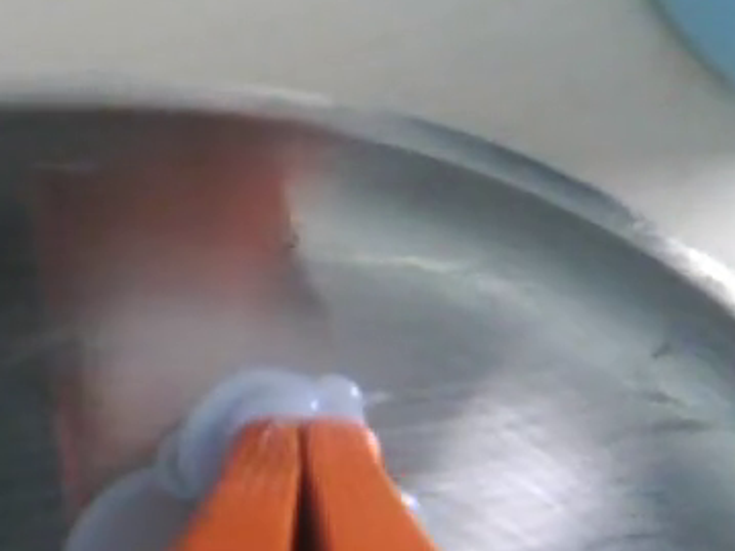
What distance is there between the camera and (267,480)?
10.0 centimetres

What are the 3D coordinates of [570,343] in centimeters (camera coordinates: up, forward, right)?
(-0.9, 13.6, 2.7)

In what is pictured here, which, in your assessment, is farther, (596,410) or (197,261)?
(596,410)

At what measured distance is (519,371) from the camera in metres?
0.135

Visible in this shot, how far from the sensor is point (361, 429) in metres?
0.116

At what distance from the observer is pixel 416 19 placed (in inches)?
5.23

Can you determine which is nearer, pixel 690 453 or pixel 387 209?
pixel 387 209

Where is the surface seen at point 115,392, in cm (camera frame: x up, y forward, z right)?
(-1.4, 11.8, -3.0)

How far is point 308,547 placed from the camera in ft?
0.332

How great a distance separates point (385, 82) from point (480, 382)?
41 mm

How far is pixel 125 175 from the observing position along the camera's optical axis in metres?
0.109

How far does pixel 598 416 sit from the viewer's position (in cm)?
14.0

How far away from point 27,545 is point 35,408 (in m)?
0.016

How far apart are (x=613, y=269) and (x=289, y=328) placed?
42 mm

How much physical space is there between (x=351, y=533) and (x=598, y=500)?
0.061m

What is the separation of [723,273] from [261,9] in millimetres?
77

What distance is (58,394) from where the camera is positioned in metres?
0.116

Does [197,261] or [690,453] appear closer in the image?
[197,261]

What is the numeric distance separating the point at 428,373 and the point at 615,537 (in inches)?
1.46

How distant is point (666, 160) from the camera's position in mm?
147

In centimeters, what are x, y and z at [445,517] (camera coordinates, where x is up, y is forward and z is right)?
(-3.2, 13.5, 1.0)
